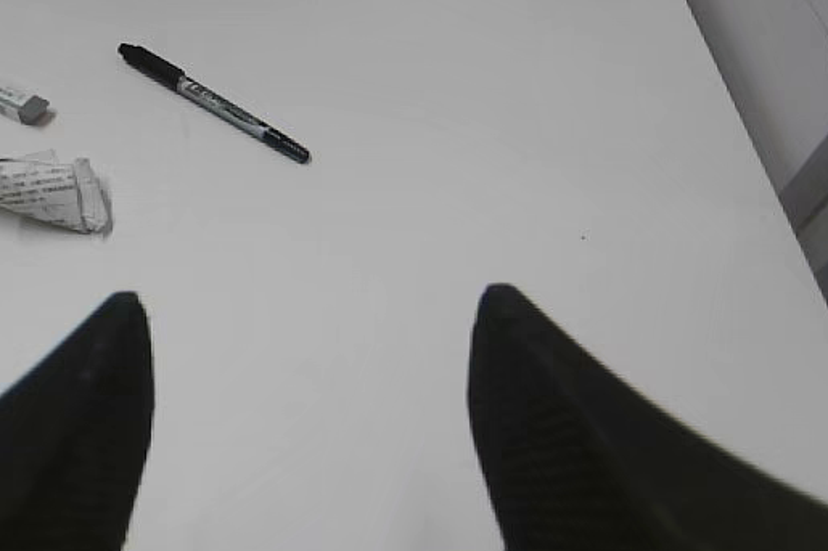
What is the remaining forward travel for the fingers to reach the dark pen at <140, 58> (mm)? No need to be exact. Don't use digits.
Three hundred sixty-three millimetres.
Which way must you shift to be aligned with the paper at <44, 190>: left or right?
Left.
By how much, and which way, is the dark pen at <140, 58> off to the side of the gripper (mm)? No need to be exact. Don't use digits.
Ninety-eight millimetres to the left.
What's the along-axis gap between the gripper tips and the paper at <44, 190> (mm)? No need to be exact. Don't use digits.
Two hundred fifty-four millimetres.
